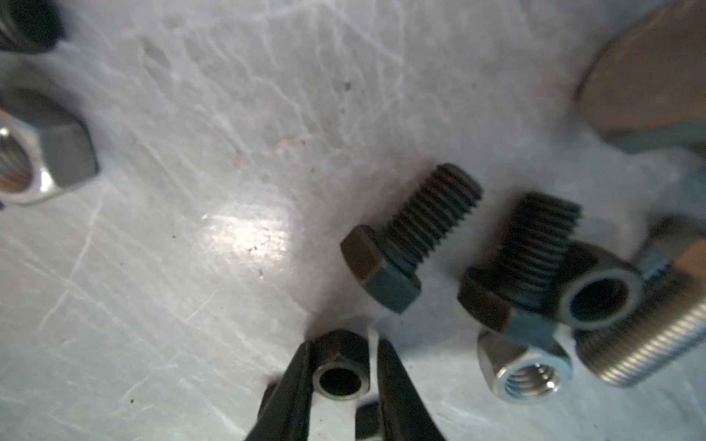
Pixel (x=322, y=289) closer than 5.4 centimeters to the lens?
Nope
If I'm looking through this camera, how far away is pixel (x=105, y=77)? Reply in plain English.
Its depth is about 6.1 centimeters.
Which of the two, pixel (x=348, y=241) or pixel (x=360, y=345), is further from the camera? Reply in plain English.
The farther one is pixel (x=360, y=345).
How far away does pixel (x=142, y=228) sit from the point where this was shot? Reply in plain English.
Somewhere near 7.8 centimeters.
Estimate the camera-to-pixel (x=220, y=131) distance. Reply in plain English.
Looks like 6.5 centimeters.
